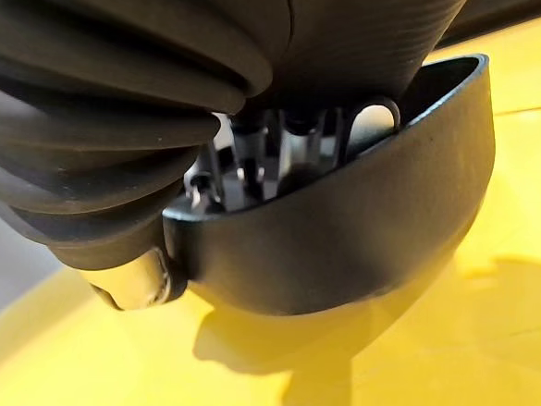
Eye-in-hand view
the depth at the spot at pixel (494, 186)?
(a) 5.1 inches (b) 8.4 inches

a

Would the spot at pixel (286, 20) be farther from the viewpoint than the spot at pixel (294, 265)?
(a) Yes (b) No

b

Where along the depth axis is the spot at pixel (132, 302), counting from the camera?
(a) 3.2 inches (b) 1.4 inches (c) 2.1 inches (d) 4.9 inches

a

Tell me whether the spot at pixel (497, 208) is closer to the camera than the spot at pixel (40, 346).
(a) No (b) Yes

b

